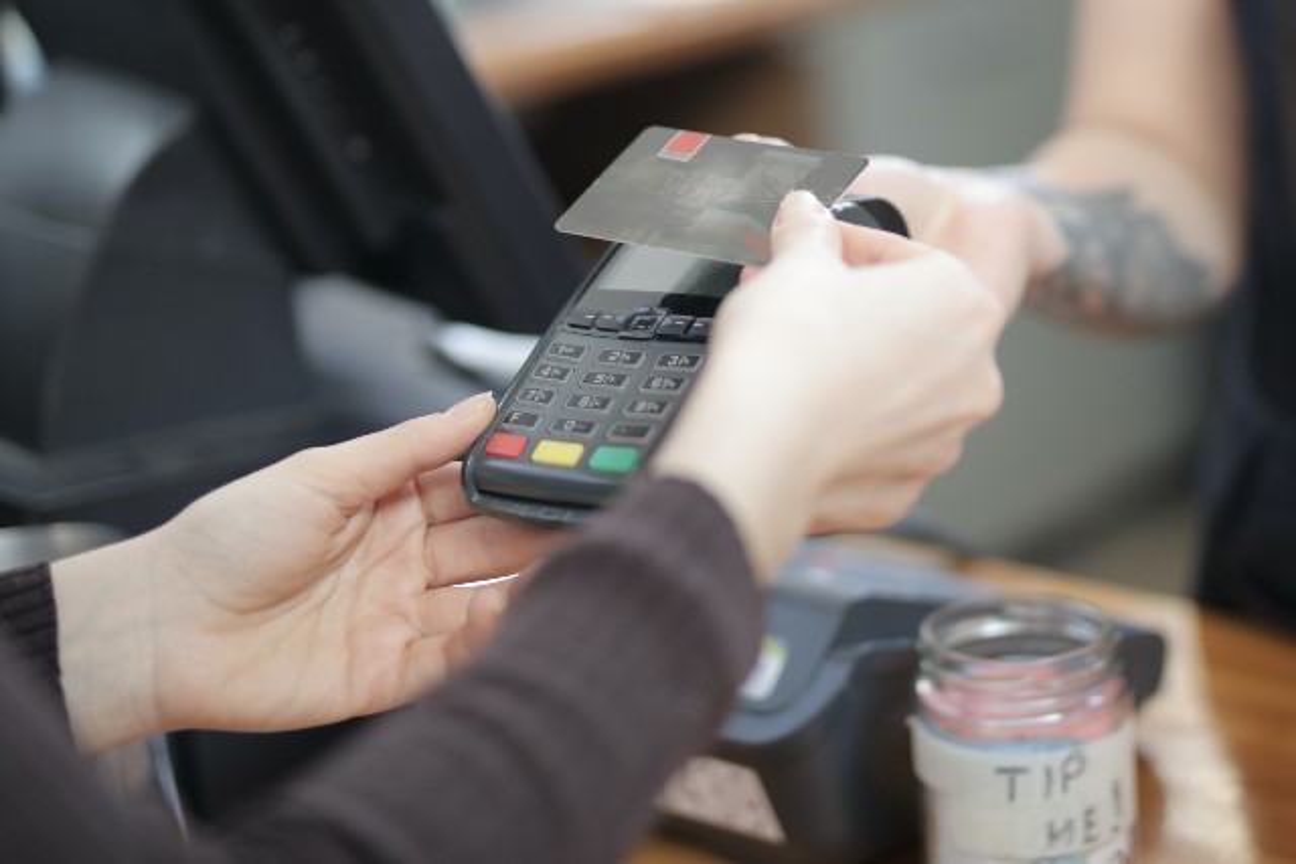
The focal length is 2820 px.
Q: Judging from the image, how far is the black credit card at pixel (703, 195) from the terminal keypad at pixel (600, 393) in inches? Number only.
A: 2.5
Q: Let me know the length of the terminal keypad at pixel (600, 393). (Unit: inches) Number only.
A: 3.0
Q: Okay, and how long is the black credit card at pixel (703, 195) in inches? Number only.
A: 3.4
